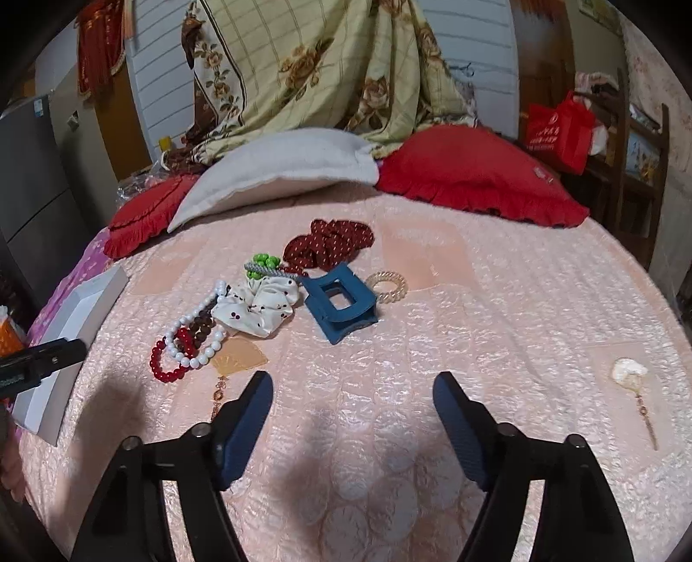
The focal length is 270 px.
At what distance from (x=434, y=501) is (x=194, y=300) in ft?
1.05

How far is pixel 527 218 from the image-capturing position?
0.32 m

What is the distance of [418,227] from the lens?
12.73 inches

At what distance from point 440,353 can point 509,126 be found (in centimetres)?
121.1

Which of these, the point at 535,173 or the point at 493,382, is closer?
the point at 493,382

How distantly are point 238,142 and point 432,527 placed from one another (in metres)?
1.01

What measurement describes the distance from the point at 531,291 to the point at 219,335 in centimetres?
31.3

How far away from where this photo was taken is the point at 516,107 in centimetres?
73.6

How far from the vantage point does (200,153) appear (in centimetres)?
74.1

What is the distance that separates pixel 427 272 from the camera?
265 millimetres

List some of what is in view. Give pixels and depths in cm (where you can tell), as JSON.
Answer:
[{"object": "shell-shaped hairpin", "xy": [629, 374]}, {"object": "green hair tie", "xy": [264, 261]}, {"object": "fan-shaped pendant", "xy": [237, 361], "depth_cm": 21.7}, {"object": "grey pillow", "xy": [277, 168], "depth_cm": 38.0}, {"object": "dark red scrunchie", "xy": [329, 244], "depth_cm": 28.1}, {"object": "white scrunchie", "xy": [259, 306], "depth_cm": 22.7}]

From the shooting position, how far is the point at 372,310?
9.01 inches

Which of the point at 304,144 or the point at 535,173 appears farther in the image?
the point at 304,144

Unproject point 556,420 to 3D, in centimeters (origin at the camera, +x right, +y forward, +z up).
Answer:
(15.1, 13.6, -8.3)

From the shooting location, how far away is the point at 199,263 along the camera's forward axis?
0.35m

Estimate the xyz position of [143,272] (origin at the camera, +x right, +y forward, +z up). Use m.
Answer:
(-0.365, 0.369, 0.060)

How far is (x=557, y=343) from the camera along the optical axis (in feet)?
0.59

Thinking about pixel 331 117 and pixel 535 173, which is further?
pixel 331 117
